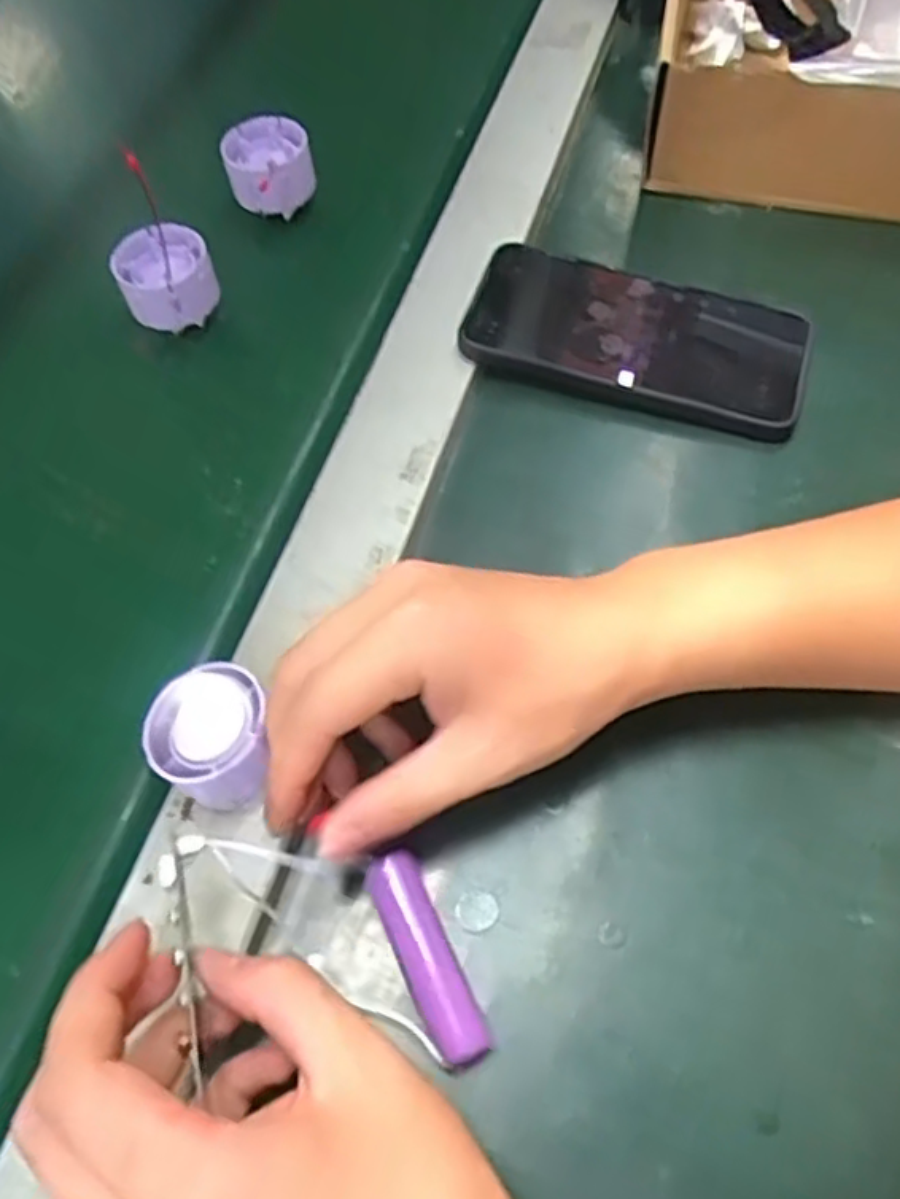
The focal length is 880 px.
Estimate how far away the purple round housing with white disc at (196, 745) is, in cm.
32.3
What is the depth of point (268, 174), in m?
0.471
